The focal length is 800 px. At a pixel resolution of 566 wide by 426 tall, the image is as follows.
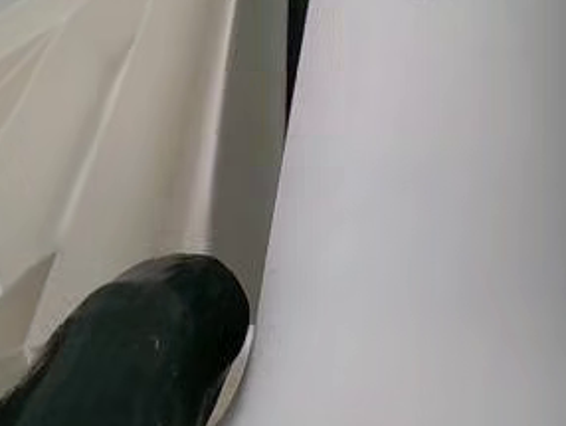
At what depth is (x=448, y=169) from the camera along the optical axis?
3.04 inches

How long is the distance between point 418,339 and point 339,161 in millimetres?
24

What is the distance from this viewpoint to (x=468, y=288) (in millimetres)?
69

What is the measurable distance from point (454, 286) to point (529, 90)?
1.06 inches

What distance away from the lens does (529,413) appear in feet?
0.204

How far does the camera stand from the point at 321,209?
0.082 meters

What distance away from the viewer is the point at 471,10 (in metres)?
0.089

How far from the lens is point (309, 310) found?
0.245 feet

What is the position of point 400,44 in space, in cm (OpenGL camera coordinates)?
(1.3, 1.9, -8.8)

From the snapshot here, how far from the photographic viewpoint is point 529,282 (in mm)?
71

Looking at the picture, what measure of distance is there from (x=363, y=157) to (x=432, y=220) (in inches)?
0.45

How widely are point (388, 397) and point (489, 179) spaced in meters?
0.025

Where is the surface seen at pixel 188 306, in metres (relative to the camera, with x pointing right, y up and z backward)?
(-0.009, -0.010, -0.083)

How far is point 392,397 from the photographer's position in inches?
2.53

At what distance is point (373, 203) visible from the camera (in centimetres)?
7.7

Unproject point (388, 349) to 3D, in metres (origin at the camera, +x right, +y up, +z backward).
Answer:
(0.009, -0.012, -0.067)

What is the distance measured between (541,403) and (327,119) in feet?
0.131

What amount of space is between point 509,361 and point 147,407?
30 millimetres
